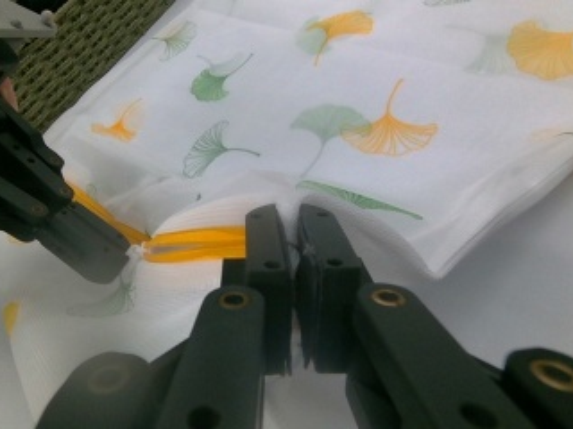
<question>Okay, how far behind the zipper @ (199, 243) does point (33, 70) sit?</question>
<answer>20.5 cm</answer>
<question>From point (518, 249), how far is the zipper @ (199, 243)?</question>
<answer>13.7 cm</answer>
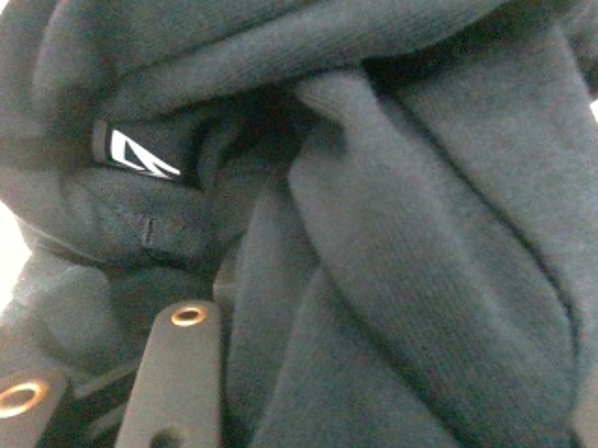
<question>From the dark fabric @ (391, 232), how far is point (554, 206)?</question>
<answer>2.5 cm</answer>
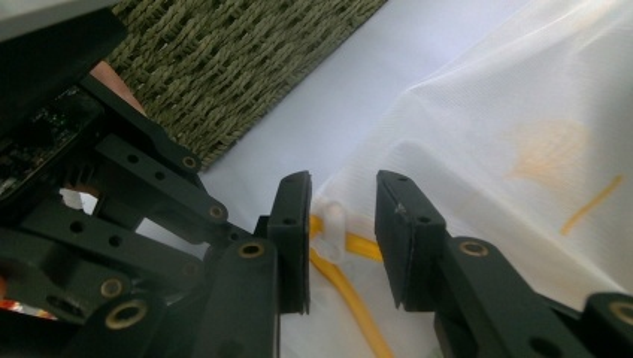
<question>From the basket @ (247, 67), how far is point (421, 302)?</question>
<answer>15.5 cm</answer>
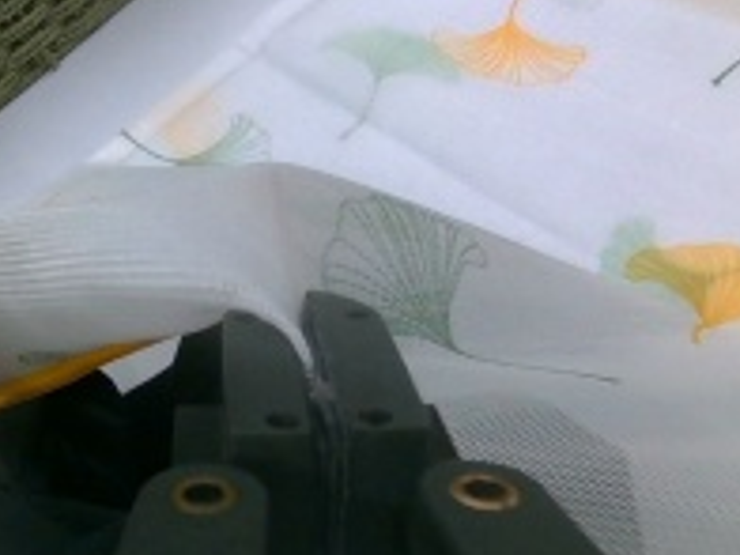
<question>From the cloth @ (639, 281), how far is point (545, 326)?</question>
<answer>4.2 cm</answer>
